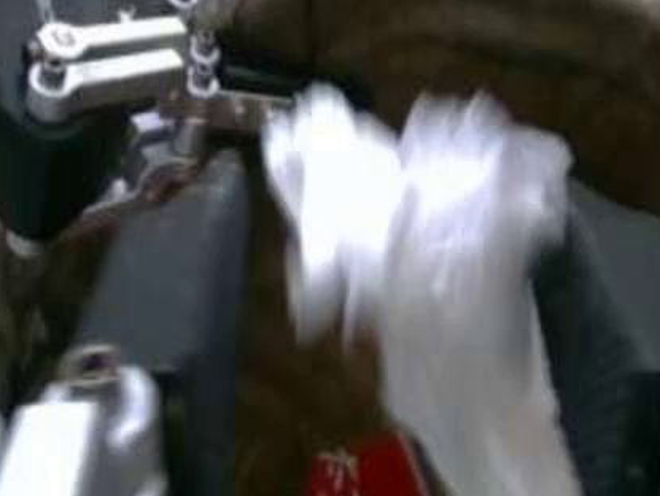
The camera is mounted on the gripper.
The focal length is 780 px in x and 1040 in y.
So how far away from us is the point at column 66, row 143 in this picture? Write numbers in words. -> Seven inches
I need the actual distance from the point at column 66, row 143 to the point at column 29, row 234, not the on-screen one. Write numbers in words. -> One inch
Estimate the camera's range to the point at column 24, row 180. Write numbers in words. -> Seven inches
Need depth of the point at column 105, row 61 from the camera. Write numbers in words. -> Seven inches
